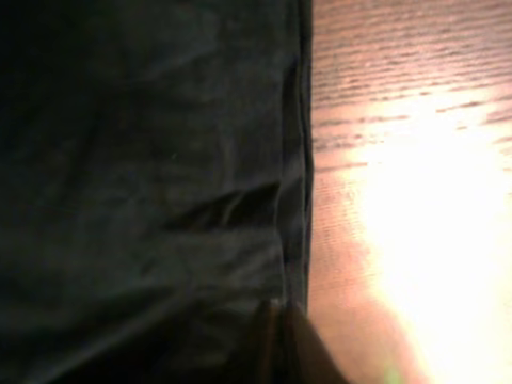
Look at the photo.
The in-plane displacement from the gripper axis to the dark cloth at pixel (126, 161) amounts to 5.7 centimeters left and 2.7 centimeters up.
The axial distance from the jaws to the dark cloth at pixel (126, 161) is 5.0 centimeters.
